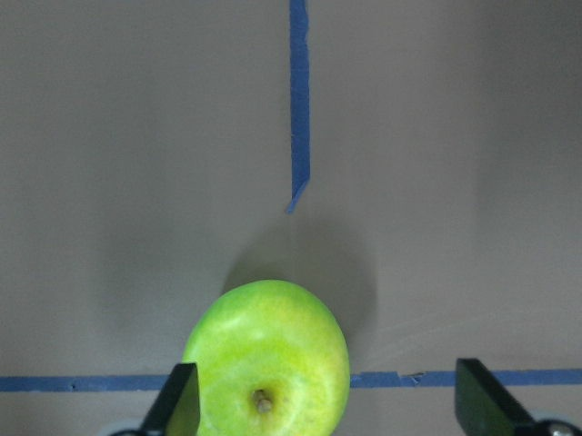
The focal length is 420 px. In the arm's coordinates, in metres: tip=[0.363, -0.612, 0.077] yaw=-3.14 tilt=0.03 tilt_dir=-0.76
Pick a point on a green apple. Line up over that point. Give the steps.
Green apple: at (267, 349)
Where the gripper would land: (322, 351)
Gap right in the picture ≈ -0.023 m
Gap up in the picture ≈ 0.002 m
Picture right, in the arm's axes = (cos(yaw), sin(yaw)) = (cos(-3.14), sin(-3.14)) = (-1.000, -0.002)
Picture up, in the arm's axes = (-sin(yaw), cos(yaw)) = (0.002, -1.000)
Move = gap right · picture right + gap up · picture up = -0.023 · (-1.000, -0.002) + 0.002 · (0.002, -1.000) = (0.023, -0.002) m
New position = tip + move = (0.363, -0.612) + (0.023, -0.002) = (0.386, -0.614) m
Distance to move = √(0.023² + (-0.002)²) = 0.023 m
Lined up before moving (within 0.02 m)? 0.023 ≥ 0.02, so no
